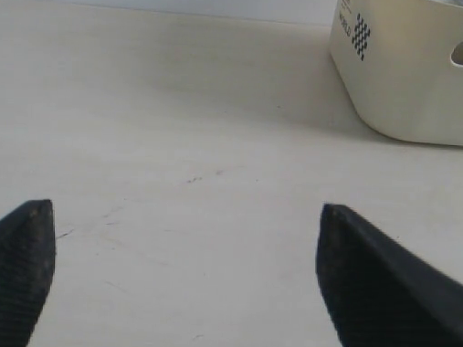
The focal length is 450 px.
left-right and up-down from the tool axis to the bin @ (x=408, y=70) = Right: 18.9 cm; down: 3.1 cm.
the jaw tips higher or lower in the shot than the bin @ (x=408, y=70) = Lower.
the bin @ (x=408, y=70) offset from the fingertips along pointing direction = 27.9 cm.
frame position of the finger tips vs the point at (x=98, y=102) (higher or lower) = Lower.
